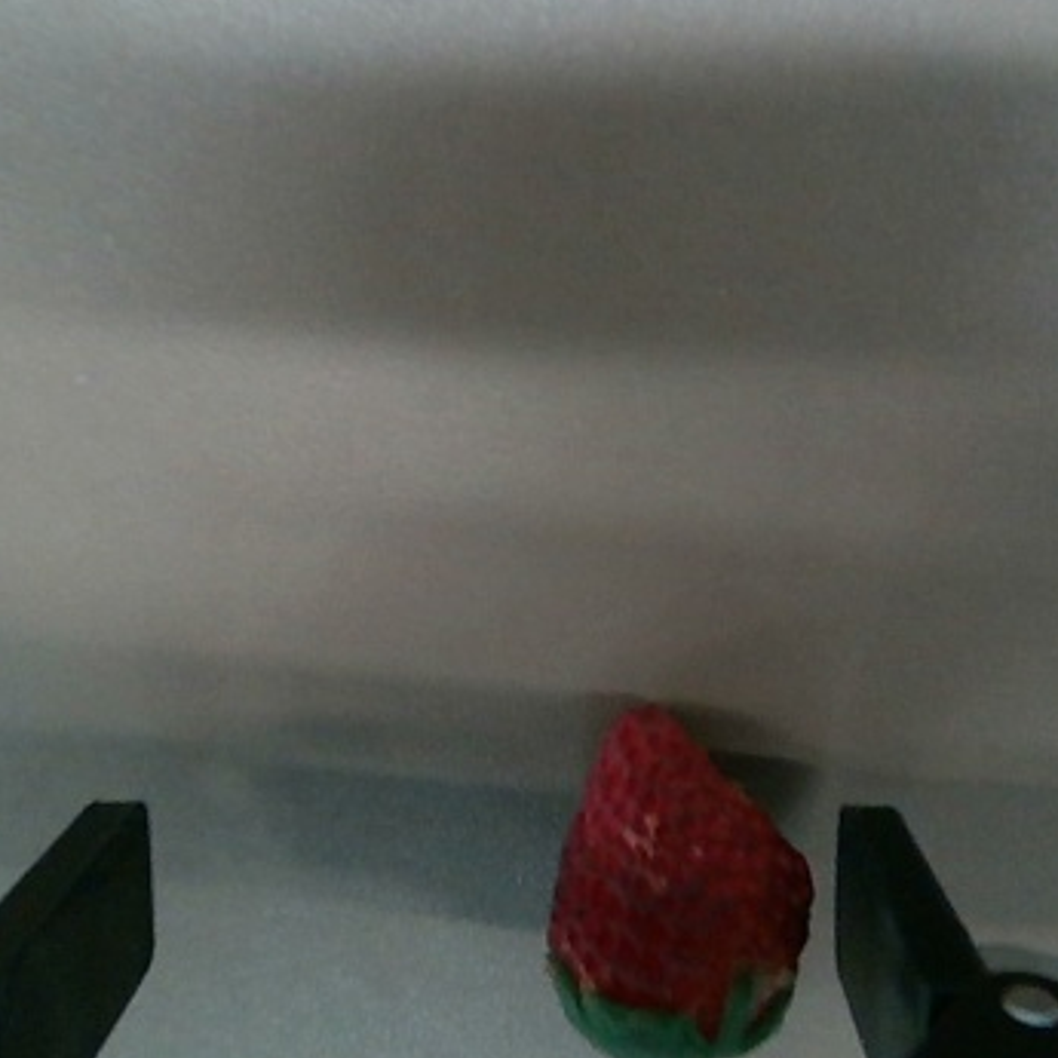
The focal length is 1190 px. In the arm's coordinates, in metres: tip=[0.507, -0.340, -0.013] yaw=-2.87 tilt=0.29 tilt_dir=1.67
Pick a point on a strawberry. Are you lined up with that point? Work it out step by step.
Strawberry: at (679, 893)
Where the gripper would land: (496, 833)
Gap right in the picture ≈ 0.024 m
Gap up in the picture ≈ 0.018 m (measured parallel to the ground, though from here the point appears below the landing spot)
Picture right, in the arm's axes = (cos(yaw), sin(yaw)) = (cos(-2.87), sin(-2.87)) = (-0.963, -0.268)
Picture up, in the arm's axes = (-sin(yaw), cos(yaw)) = (0.268, -0.963)
Move = gap right × picture right + gap up × picture up = 0.024 × (-0.963, -0.268) + 0.018 × (0.268, -0.963) = (-0.018, -0.024) m
Goal = tip + move = (0.507, -0.340) + (-0.018, -0.024) = (0.489, -0.364) m
Length of the move = √((-0.018)² + (-0.024)²) = 0.030 m
Lined up (within 0.02 m)? 0.030 ≥ 0.02, so no
